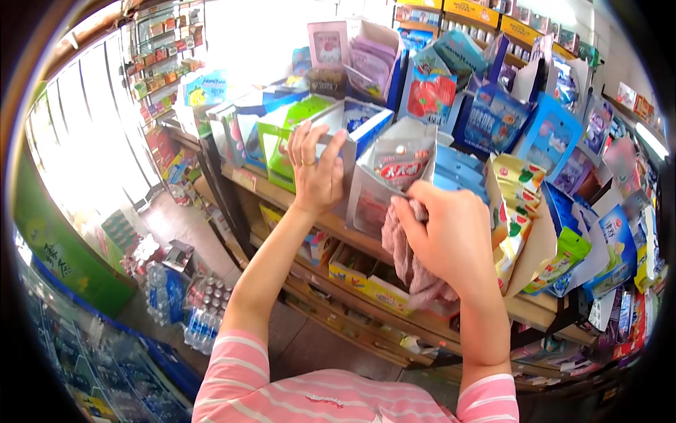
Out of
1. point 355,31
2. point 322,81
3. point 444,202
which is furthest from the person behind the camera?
point 322,81

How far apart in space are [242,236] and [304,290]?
0.378m

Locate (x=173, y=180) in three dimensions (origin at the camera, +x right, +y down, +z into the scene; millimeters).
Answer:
(-679, -112, 657)

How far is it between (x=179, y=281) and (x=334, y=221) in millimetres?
1377

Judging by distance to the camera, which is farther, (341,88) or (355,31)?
(341,88)

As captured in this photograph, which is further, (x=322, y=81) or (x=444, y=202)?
(x=322, y=81)

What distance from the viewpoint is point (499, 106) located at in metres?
0.251

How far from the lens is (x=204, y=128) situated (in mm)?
428

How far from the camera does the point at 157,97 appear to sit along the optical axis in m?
1.317

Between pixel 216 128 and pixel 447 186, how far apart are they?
0.503 m

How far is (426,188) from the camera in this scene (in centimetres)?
18.3

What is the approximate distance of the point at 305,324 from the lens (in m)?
1.235

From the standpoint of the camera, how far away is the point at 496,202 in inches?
9.45

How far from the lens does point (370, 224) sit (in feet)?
1.040

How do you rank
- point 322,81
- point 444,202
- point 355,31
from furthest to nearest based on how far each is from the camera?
point 322,81 → point 355,31 → point 444,202

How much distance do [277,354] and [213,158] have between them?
1.253 m

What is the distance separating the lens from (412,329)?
576 mm

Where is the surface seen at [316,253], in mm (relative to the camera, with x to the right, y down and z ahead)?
(-79, 123, 584)

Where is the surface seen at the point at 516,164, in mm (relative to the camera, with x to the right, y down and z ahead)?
(275, -72, 261)

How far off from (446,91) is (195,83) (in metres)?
0.535

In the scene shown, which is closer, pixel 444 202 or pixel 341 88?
pixel 444 202

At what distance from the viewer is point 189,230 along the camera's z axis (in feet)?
5.513

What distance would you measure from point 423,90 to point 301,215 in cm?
30.0
